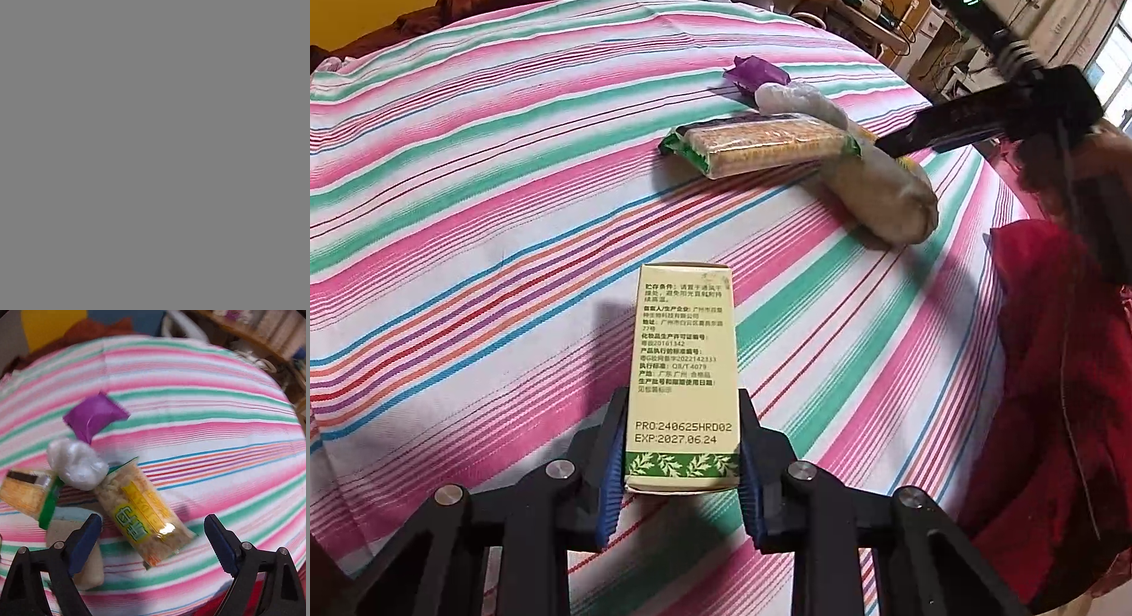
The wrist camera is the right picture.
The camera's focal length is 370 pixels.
Jaw opening for the pale yellow-green cardboard carton at (685, 362)? Answer in cm.

About 3.1 cm.

What depth does the camera see the small purple foil sachet at (759, 72) at? Answer in cm.

About 24.9 cm.

distance camera the crumpled white plastic bag at (793, 99)
Answer in cm.

About 22.1 cm.

